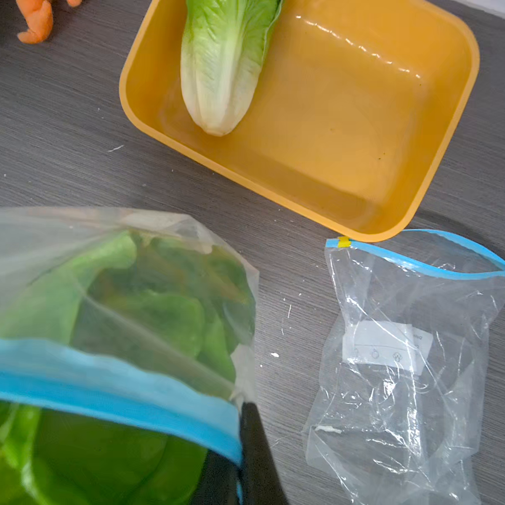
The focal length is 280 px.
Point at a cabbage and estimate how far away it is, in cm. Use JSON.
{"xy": [229, 27], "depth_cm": 26.4}
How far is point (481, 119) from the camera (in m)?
0.36
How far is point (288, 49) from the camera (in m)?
0.36
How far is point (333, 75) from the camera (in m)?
0.36
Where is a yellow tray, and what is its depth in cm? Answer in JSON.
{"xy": [338, 142], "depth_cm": 35.9}
